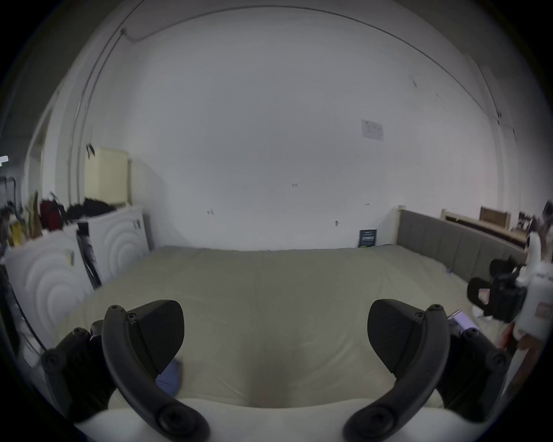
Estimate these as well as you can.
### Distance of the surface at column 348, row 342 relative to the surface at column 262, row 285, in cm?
48.3 centimeters.

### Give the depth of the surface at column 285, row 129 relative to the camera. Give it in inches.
44.0 inches.

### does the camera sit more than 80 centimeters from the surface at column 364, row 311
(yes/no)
No.

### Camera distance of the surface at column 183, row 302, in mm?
596 millimeters.

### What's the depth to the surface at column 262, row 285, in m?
0.767 meters.

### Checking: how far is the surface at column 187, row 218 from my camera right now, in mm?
1254 millimeters.

